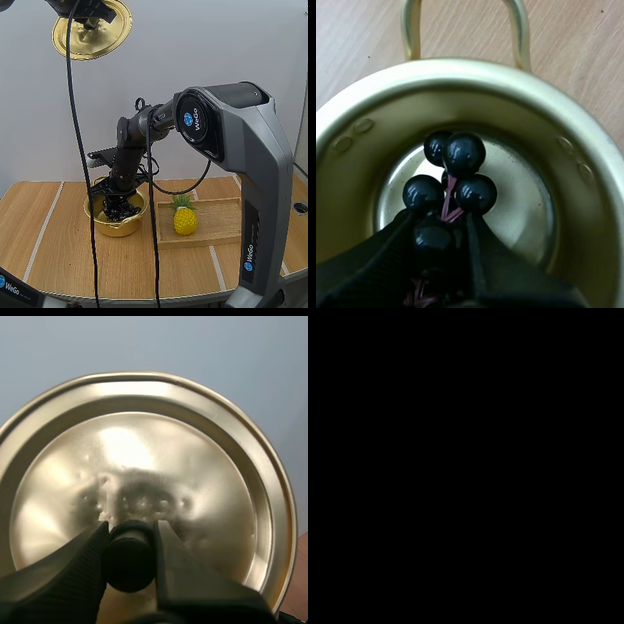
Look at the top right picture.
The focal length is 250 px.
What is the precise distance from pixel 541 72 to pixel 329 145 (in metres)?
0.140

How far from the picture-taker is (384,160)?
0.163 m

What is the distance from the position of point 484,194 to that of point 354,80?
0.141 m

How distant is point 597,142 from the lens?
0.094m

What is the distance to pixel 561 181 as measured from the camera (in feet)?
0.464

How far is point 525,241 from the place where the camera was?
0.164 metres

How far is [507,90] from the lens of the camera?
0.102 metres

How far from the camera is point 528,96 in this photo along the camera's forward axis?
0.327 feet

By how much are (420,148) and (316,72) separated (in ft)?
0.356

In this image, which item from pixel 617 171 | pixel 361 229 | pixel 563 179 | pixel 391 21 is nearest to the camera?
pixel 617 171

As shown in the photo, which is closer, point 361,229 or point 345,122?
point 345,122

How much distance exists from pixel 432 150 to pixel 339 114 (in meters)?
0.049

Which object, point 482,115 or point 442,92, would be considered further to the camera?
point 482,115

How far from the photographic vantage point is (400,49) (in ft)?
0.616

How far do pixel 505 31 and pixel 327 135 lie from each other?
0.452 ft

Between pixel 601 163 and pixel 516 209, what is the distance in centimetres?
8.2

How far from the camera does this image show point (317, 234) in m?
0.132

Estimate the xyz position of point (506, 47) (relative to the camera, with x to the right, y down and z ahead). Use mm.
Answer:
(26, -76, 178)

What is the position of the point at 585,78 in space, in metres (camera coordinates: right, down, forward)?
(0.079, -0.052, 0.170)

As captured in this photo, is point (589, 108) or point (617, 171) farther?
point (589, 108)

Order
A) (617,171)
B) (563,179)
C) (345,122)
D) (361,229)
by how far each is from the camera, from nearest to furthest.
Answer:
1. (617,171)
2. (345,122)
3. (563,179)
4. (361,229)

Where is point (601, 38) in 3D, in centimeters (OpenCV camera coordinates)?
(9.1, -8.0, 17.1)

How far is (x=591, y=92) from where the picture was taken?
6.66 inches
